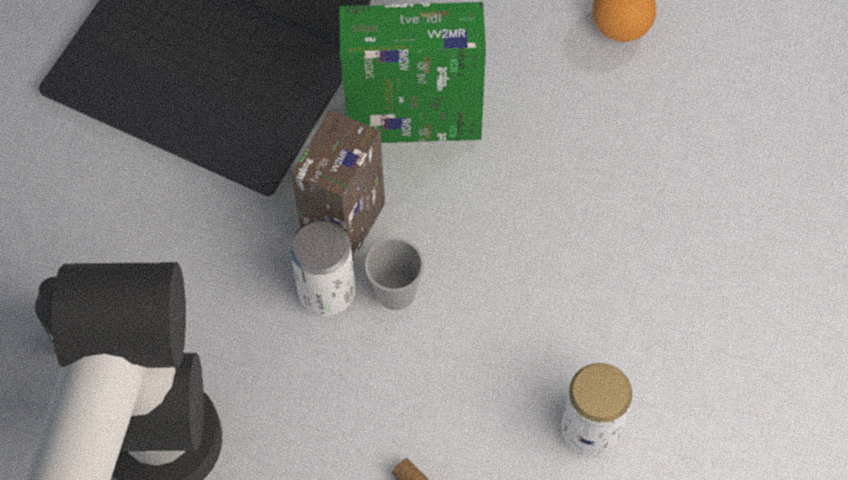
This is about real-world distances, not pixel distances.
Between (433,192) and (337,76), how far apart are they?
0.638 ft

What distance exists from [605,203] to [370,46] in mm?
352

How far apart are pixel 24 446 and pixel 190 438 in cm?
25.6

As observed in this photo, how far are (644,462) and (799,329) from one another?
24.3cm

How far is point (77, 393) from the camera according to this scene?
1.475m

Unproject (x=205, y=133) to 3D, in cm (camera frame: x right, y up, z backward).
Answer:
(-26.3, 12.8, -188.8)

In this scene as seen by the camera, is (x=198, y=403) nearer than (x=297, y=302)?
Yes

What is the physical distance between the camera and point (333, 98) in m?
1.921

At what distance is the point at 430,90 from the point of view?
178.6 cm

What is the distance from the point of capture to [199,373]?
64.56 inches

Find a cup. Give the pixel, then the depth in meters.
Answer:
[394, 272], 1.808 meters

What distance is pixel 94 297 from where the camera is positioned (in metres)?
1.459

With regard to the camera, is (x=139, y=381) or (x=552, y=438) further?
(x=552, y=438)

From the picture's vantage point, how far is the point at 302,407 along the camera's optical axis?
5.734ft

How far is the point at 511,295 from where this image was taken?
180.5 centimetres

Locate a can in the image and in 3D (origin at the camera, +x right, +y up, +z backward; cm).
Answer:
[323, 267], at (-10.8, -3.0, -168.8)

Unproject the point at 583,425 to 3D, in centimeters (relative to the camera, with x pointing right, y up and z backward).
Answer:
(16.7, -19.4, -163.6)

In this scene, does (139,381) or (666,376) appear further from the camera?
(666,376)

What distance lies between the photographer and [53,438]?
1483 millimetres
